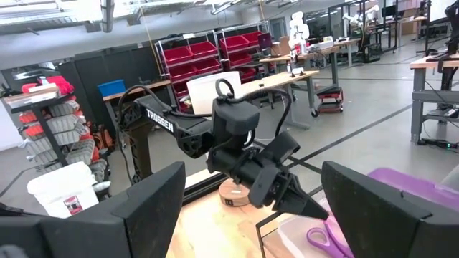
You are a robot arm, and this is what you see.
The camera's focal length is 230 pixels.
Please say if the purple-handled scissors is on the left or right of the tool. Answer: right
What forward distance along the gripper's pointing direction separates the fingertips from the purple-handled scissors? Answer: Looks like 0.177 m.
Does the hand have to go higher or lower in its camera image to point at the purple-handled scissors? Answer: Down, as the camera sees it.
